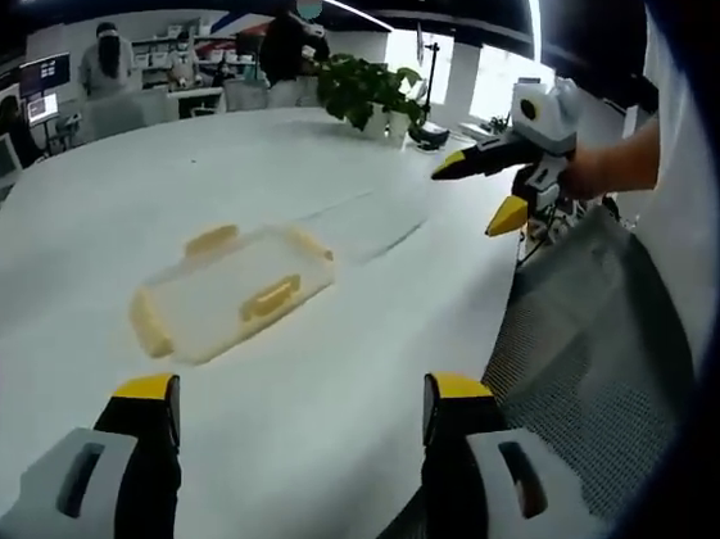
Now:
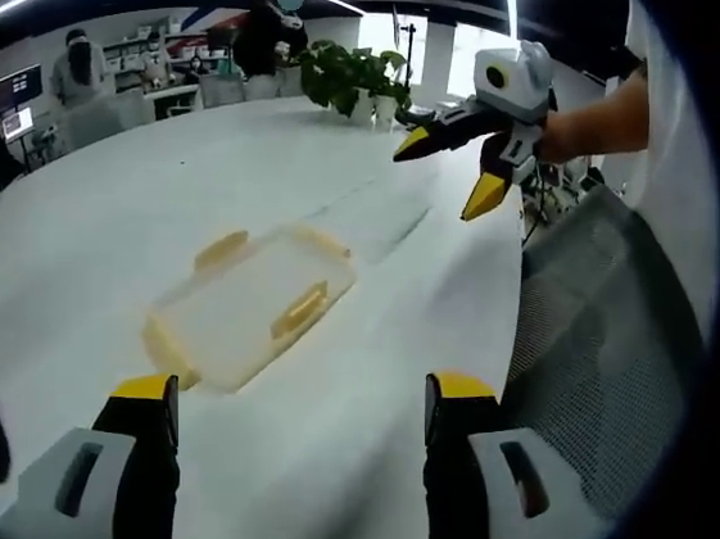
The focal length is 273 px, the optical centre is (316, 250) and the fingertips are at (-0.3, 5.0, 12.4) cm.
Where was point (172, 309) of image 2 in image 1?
[159, 289]
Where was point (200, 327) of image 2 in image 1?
[182, 306]
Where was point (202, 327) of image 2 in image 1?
[183, 306]
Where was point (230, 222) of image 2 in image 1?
[226, 218]
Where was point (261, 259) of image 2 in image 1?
[247, 253]
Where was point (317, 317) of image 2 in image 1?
[291, 308]
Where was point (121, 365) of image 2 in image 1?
[107, 332]
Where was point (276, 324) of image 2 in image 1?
[244, 307]
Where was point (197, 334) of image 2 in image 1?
[177, 312]
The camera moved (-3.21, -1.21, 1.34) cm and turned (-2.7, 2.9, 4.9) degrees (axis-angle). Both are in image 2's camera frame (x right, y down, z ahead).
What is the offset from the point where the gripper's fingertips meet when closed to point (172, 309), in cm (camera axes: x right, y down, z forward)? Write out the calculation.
Match in image 1: (159, 289)
Lens distortion: too large to triangulate
Depth by eye ≈ 21.2 cm
Right of the camera ≈ -12.7 cm
Down from the camera ≈ 5.2 cm
From the fingertips = (right, down, depth) - fingertips = (-12.7, 5.2, 21.2) - (-0.3, 5.0, 12.4) = (-12.4, 0.2, 8.8) cm
If I closed now, would that point be between the fingertips? no
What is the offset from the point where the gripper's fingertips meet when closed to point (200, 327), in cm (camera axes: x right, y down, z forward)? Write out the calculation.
Match in image 1: (182, 306)
Lens distortion: too large to triangulate
Depth by eye ≈ 20.1 cm
Right of the camera ≈ -9.4 cm
Down from the camera ≈ 6.3 cm
From the fingertips = (right, down, depth) - fingertips = (-9.4, 6.3, 20.1) - (-0.3, 5.0, 12.4) = (-9.1, 1.3, 7.7) cm
If I closed now, would that point be between the fingertips? no
